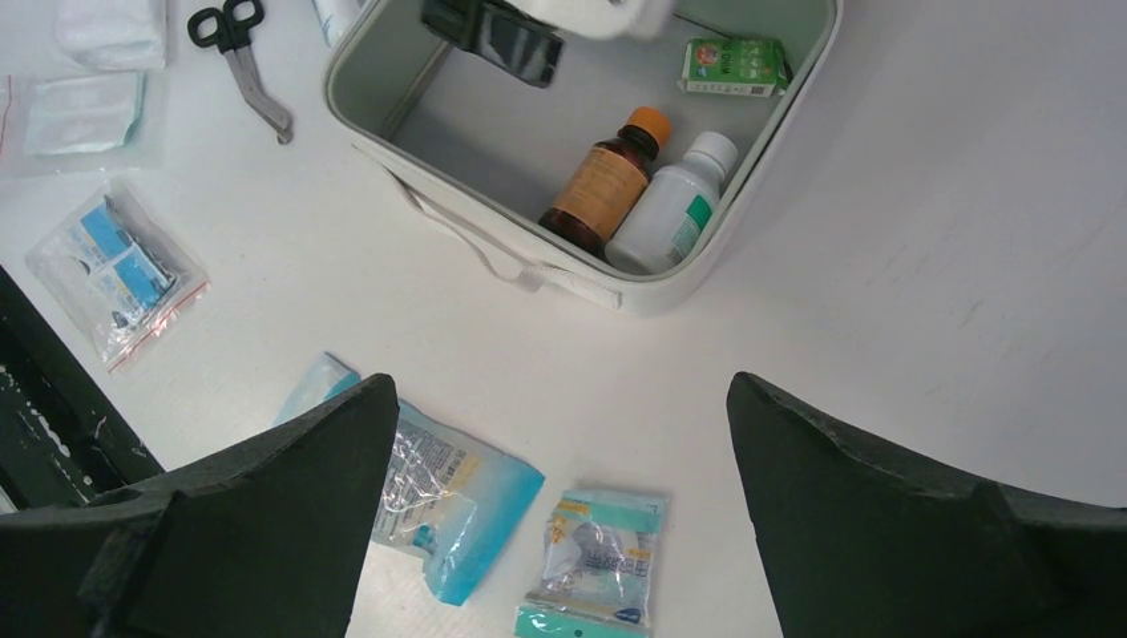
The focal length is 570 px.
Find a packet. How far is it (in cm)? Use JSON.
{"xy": [589, 598], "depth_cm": 33.1}
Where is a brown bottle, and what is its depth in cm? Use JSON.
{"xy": [589, 212], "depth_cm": 34.2}
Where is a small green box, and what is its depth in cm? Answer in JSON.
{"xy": [734, 67], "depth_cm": 37.4}
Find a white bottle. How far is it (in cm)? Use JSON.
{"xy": [651, 245], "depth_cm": 33.3}
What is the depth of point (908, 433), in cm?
34.4
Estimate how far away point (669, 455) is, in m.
0.354
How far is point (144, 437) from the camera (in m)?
0.388
